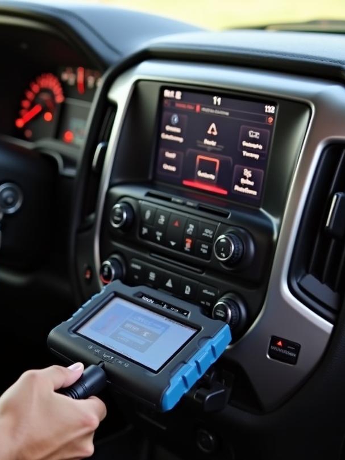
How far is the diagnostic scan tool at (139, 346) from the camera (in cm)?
107.7
